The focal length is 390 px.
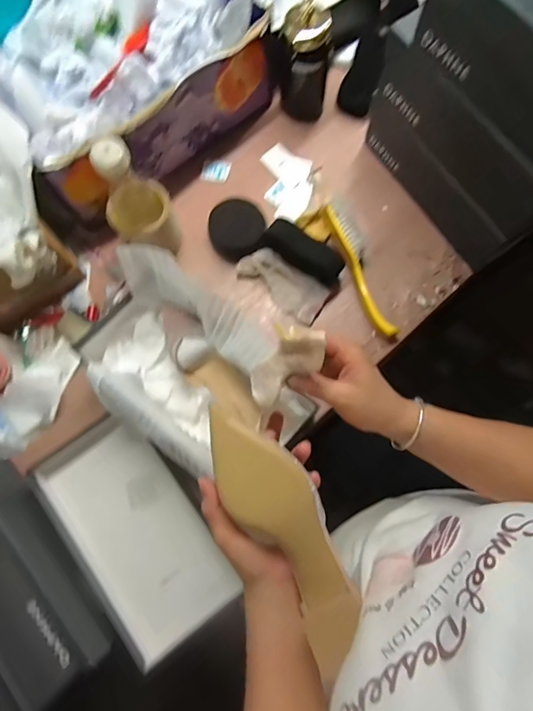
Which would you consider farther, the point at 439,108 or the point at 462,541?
the point at 439,108

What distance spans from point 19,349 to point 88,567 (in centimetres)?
33.5

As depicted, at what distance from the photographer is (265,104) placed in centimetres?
69.7

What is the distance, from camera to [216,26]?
55.9 centimetres

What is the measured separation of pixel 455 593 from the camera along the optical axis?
0.25m

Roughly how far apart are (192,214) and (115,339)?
24.8cm

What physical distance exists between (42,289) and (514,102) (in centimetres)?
64.4

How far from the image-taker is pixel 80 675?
0.40 meters

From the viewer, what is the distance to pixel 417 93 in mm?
525

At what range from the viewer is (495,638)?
209mm

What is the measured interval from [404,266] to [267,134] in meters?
0.32

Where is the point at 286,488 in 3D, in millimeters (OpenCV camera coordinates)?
(18, 115, 333)

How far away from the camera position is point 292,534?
33.4 centimetres

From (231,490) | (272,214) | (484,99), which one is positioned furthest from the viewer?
(272,214)

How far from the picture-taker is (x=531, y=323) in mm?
1029

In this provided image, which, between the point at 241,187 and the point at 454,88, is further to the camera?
the point at 241,187

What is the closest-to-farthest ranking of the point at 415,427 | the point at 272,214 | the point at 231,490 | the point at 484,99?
the point at 231,490, the point at 415,427, the point at 484,99, the point at 272,214

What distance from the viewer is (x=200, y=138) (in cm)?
65.0

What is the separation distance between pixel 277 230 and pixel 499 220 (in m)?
0.31

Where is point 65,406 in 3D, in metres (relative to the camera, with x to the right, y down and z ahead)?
(-0.290, 0.076, 0.581)

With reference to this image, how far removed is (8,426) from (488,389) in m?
1.32

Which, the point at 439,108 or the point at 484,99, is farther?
the point at 439,108

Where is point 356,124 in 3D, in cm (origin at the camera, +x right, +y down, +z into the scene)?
(15.5, -39.4, 68.9)
